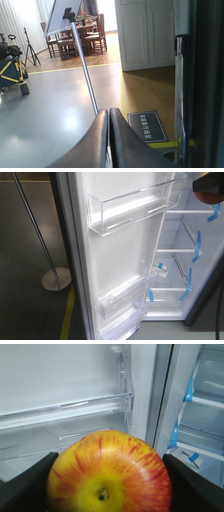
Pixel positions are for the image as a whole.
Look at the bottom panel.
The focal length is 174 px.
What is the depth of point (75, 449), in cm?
9.9
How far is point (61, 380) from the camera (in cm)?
24.5
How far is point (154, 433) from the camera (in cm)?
40.4
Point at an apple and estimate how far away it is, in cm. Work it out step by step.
Location: (115, 463)
Opposite edges: (50, 470), (167, 470)
Size in the image = 167 - 50 = 117 px
Physical size: about 6.3 cm
Distance from the camera = focal length * physical size / size in the image = 174 * 6.3 / 117 = 9.4 cm
